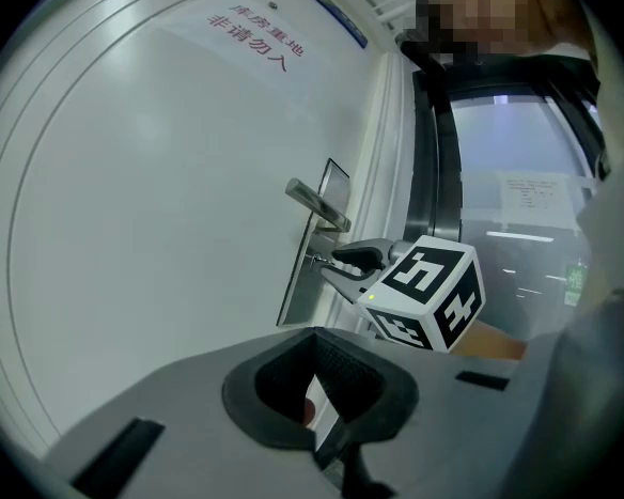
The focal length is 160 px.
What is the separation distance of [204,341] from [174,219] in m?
0.175

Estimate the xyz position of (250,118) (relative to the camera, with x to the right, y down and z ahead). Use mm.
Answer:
(-93, -203, 199)

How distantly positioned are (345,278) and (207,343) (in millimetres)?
224

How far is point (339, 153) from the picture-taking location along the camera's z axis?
323 mm

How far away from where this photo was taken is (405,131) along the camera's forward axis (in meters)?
0.517

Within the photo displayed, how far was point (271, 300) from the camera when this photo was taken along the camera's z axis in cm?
25.7

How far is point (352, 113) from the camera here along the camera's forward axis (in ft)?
1.111

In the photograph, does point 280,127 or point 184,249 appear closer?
point 184,249

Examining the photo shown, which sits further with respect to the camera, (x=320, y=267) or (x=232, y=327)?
(x=320, y=267)

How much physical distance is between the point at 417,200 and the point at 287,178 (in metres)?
0.555

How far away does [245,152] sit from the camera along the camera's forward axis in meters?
0.205

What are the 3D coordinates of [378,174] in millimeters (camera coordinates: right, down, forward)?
(167, -188, 369)

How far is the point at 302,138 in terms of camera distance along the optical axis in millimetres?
263

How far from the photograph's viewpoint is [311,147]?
10.89 inches

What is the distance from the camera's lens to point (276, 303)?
0.262 metres

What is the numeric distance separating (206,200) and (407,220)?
2.058 feet
